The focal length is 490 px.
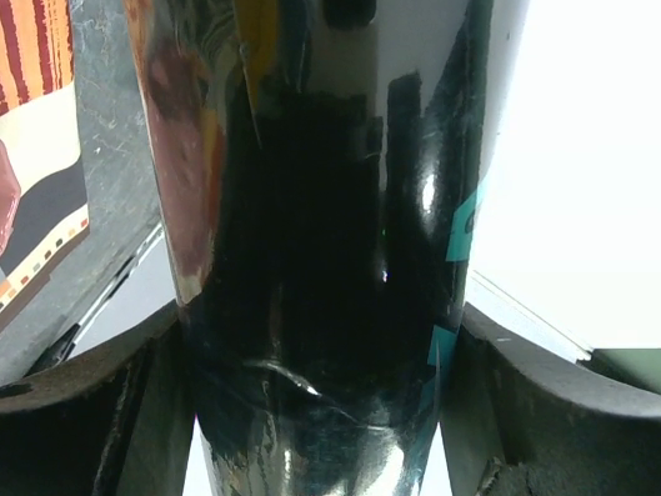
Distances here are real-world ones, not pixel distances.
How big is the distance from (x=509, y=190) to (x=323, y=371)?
2.471ft

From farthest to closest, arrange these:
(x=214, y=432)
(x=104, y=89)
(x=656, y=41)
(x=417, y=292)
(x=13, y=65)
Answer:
1. (x=656, y=41)
2. (x=104, y=89)
3. (x=13, y=65)
4. (x=214, y=432)
5. (x=417, y=292)

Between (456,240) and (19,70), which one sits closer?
(456,240)

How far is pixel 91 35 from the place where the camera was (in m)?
0.269

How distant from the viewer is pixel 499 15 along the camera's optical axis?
0.237ft

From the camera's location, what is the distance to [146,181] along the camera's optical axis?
580 millimetres

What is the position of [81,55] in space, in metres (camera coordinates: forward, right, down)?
(0.273, -0.142, -0.110)

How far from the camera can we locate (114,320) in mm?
759

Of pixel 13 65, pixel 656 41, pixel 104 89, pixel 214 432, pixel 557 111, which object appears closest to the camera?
pixel 214 432

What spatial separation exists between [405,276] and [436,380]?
31 mm

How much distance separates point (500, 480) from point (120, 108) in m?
0.369

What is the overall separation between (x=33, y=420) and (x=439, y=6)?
0.248ft

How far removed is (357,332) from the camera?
88mm

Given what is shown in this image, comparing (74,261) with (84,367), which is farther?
(74,261)

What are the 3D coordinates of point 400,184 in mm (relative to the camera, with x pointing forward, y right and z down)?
(78, 11, -10)

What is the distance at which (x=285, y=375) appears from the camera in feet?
0.303

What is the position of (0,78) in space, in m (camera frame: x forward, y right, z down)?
(0.214, -0.149, -0.077)

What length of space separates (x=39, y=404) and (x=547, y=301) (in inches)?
41.52

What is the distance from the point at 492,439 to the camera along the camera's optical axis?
0.095 metres

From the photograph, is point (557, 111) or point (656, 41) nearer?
point (656, 41)

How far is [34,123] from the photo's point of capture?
262mm

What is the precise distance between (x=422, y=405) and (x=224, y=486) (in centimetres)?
5.2

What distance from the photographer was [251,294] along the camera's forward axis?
8.7 centimetres
